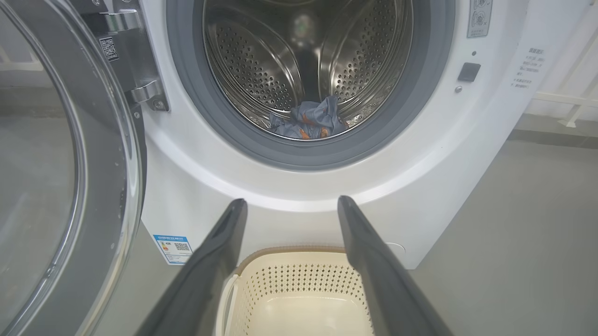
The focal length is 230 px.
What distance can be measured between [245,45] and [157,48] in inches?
12.19

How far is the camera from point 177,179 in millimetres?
354

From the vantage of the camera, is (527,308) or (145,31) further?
(527,308)

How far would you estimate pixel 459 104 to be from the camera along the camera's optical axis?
0.966ft

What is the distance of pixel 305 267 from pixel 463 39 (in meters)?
0.43

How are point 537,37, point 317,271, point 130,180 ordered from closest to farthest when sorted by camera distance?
point 130,180 → point 537,37 → point 317,271

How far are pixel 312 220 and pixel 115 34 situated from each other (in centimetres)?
36.2

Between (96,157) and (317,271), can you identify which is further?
(317,271)

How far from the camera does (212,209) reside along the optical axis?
0.40 meters

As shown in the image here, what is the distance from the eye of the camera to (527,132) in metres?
1.12

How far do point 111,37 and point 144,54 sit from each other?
38mm

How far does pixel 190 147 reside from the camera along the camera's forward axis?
0.33m

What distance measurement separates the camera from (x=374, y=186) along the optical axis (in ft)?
1.25

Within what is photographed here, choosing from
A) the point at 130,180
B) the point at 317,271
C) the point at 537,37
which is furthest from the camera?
the point at 317,271

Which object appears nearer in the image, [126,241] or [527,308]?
[126,241]

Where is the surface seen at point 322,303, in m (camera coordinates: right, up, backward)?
(0.052, -0.284, -0.463)

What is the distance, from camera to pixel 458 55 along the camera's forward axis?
25.9cm

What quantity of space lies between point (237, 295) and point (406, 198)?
31.9 centimetres

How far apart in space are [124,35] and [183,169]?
0.18 metres

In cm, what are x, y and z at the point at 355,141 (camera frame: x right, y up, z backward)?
(8.8, 3.3, -34.8)

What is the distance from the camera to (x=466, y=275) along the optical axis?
0.52 metres

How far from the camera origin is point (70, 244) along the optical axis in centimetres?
18.4

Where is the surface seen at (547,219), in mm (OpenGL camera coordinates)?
(760, -169, -656)
